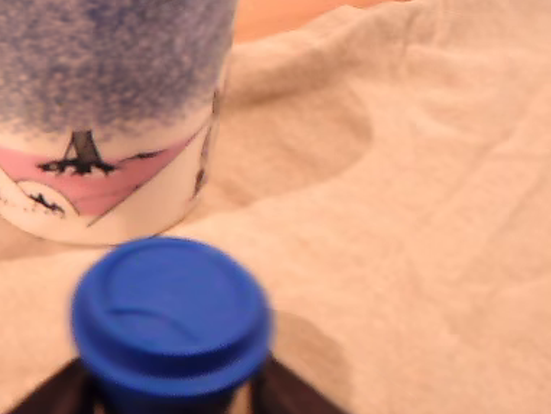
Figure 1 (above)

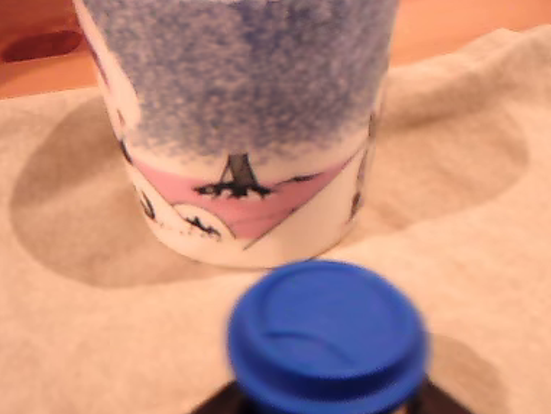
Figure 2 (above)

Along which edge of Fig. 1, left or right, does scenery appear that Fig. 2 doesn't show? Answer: right
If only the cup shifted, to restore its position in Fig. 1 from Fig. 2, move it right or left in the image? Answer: left
